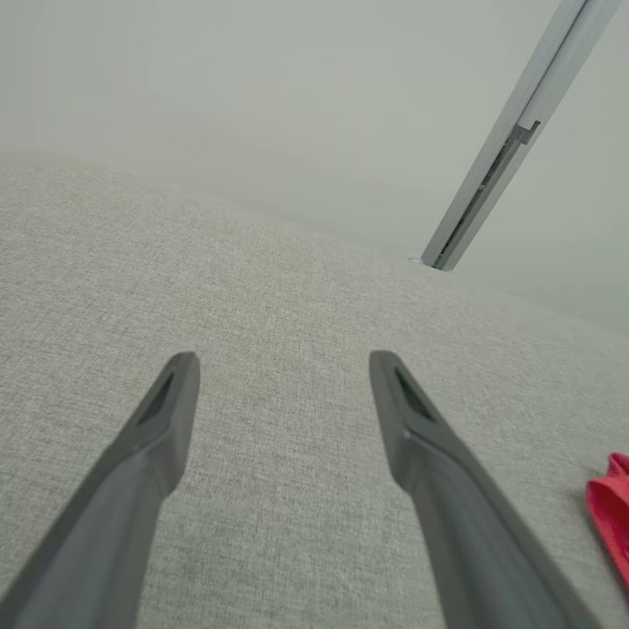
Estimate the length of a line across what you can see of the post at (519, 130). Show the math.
Physical span ≈ 6.8 cm
Edges: (498, 118), (535, 140)
Span in the image = √((535 - 498)² + (140 - 118)²) = 43 px
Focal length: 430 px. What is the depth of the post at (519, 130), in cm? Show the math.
Distance from the camera = focal length · physical span / span in the image = 430 · 6.8 / 43 = 68.0 cm
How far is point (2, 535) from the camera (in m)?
0.133
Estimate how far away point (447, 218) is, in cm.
75.2
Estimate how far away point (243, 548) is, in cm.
15.2
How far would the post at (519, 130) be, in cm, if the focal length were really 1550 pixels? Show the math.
Distance from the camera = focal length · physical span / span in the image = 1550 · 6.8 / 43 = 245.1 cm
